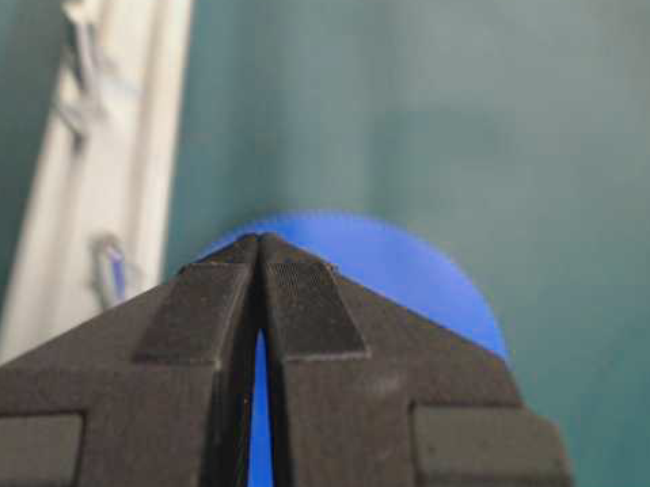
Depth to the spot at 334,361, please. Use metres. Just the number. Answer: 0.099
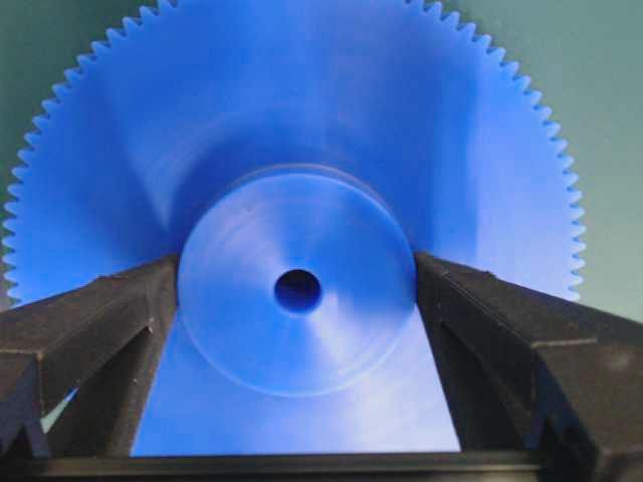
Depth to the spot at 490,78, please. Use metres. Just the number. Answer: 0.163
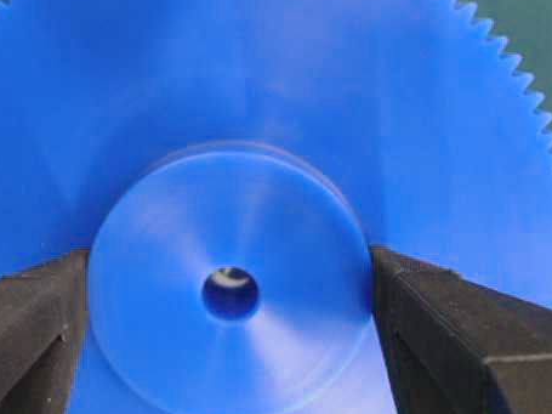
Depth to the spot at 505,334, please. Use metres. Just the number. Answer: 0.107
